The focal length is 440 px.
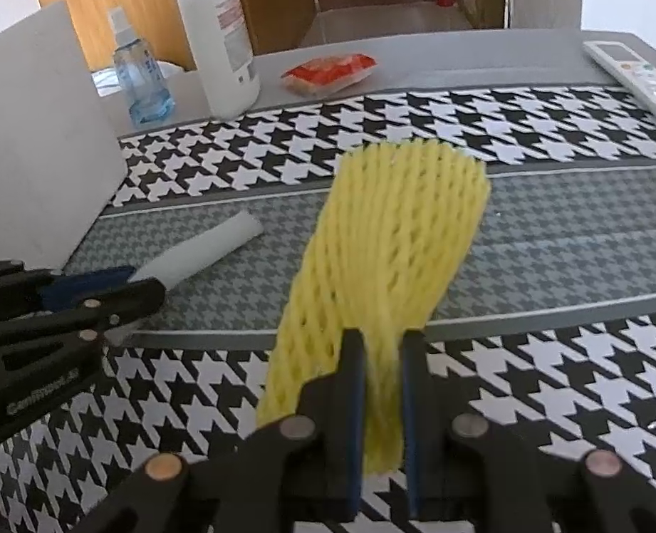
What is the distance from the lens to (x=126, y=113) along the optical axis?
1.476ft

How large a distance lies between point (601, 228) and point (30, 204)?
13.60 inches

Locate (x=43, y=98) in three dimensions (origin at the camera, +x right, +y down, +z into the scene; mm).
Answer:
(-198, -106, 235)

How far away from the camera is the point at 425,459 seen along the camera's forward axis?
0.247 ft

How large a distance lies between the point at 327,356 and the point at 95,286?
5.07 inches

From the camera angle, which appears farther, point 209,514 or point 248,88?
point 248,88

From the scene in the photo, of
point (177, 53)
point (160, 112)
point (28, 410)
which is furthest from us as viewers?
point (177, 53)

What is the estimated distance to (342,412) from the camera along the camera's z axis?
0.289ft

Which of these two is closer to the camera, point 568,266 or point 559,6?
point 568,266

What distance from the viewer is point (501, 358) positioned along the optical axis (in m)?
0.17

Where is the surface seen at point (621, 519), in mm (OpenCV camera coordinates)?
(44, 42, 49)

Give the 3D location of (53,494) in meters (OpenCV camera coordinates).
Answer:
(-0.133, 0.110, 0.156)

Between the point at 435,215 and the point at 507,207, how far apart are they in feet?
0.36

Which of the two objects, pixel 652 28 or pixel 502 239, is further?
pixel 652 28

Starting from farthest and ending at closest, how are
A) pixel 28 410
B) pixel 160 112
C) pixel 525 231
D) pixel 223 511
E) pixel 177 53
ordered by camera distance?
pixel 177 53 > pixel 160 112 > pixel 525 231 > pixel 28 410 > pixel 223 511

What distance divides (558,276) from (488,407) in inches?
3.07

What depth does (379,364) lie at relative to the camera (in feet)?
0.39

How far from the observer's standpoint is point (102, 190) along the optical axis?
1.012ft

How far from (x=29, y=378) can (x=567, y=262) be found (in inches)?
9.09

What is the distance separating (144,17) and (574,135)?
1.47m

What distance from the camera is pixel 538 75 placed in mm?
335

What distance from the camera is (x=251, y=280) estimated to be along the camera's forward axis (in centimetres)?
22.8

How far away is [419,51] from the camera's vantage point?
0.41m
